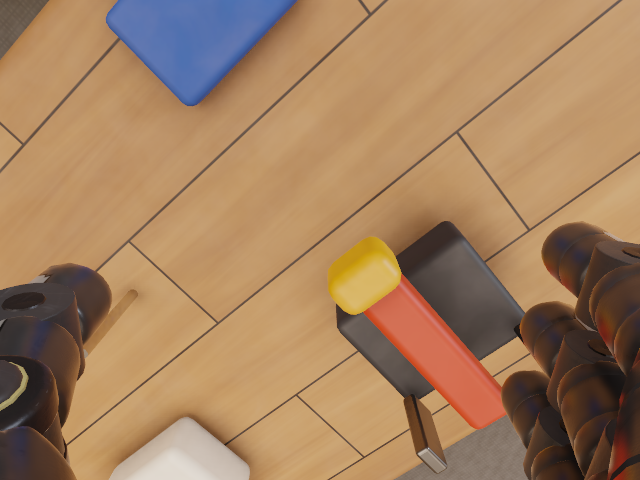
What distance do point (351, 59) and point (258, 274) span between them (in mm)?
214

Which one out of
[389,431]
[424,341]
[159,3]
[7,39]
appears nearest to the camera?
[424,341]

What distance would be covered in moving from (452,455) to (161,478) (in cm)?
136.2

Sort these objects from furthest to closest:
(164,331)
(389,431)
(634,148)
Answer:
(389,431), (164,331), (634,148)

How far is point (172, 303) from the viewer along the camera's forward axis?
0.442 meters

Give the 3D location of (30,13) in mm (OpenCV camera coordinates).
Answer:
(-696, -544, 1048)

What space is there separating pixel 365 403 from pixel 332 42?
369 millimetres

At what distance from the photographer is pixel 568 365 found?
0.420 ft

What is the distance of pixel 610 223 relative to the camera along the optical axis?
408 millimetres

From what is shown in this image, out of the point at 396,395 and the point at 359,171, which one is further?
the point at 396,395

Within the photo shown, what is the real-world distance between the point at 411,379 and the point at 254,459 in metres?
0.249

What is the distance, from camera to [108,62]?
0.361 meters

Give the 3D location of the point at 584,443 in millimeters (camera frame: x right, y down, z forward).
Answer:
(63, 49, 104)

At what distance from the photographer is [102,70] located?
36.3 cm

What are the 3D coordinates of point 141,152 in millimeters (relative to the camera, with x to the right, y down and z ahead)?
(-158, -78, 387)

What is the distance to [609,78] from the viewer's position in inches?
14.26

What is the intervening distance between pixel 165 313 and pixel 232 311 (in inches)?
2.71

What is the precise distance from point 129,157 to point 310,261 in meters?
0.190

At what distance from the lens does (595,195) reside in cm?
39.8

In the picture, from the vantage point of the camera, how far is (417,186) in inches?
15.61

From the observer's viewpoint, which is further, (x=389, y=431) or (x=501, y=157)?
(x=389, y=431)

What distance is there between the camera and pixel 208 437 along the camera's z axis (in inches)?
19.15

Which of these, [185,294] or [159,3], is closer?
[159,3]
